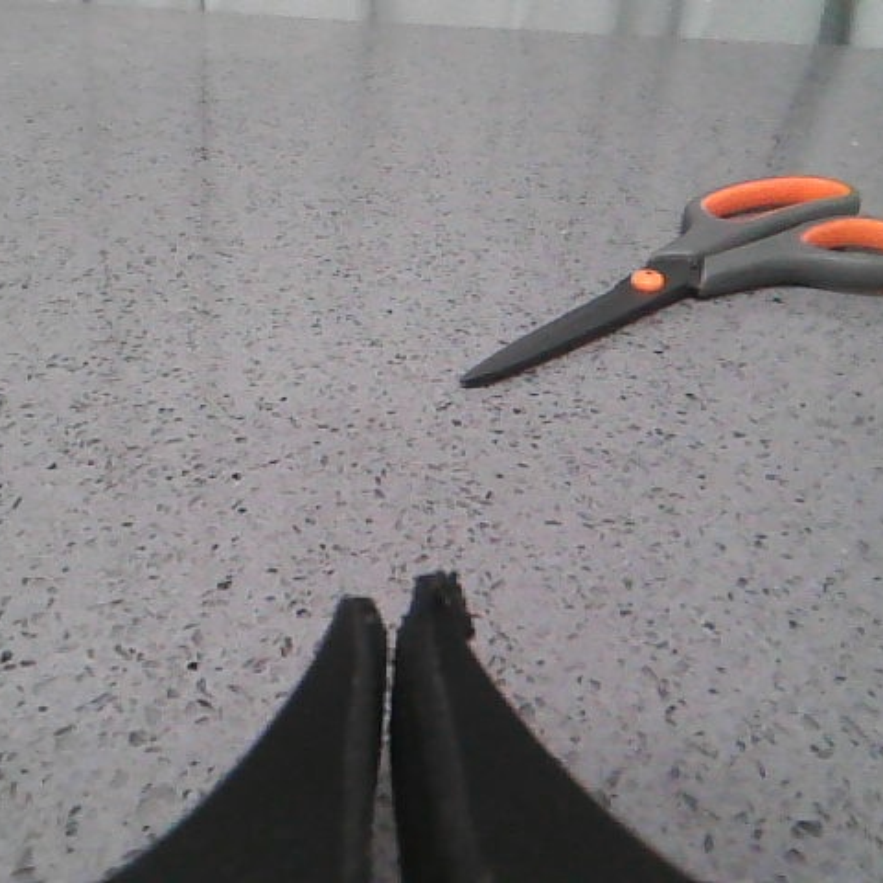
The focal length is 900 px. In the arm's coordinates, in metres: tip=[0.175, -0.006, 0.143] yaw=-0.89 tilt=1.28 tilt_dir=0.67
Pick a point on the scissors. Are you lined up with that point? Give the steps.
Scissors: pixel (723, 258)
Spot straight below the gripper: (374, 825)
Offset right in the image ≈ 0.113 m
Offset up in the image ≈ 0.193 m
Image right, in the arm's axes = (cos(yaw), sin(yaw)) = (cos(-0.89), sin(-0.89)) = (0.629, -0.777)
Image up, in the arm's axes = (-sin(yaw), cos(yaw)) = (0.777, 0.629)
Move = offset right × image right + offset up × image up = 0.113 × (0.629, -0.777) + 0.193 × (0.777, 0.629) = (0.221, 0.034) m
Target = tip + move = (0.175, -0.006) + (0.221, 0.034) = (0.396, 0.028) m
Length of the move = √(0.221² + 0.034²) = 0.224 m
Lined up (within 0.02 m)? 0.224 ≥ 0.02, so no
